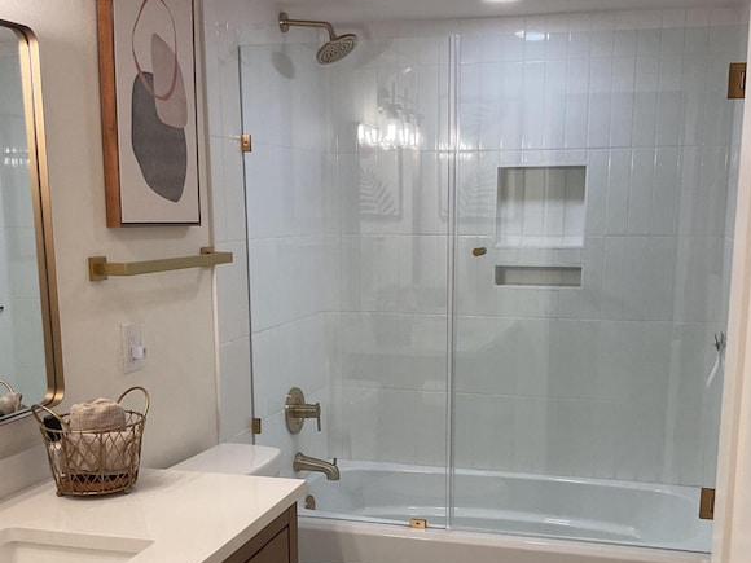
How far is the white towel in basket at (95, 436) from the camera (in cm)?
183.7
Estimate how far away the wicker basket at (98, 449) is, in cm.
182.7
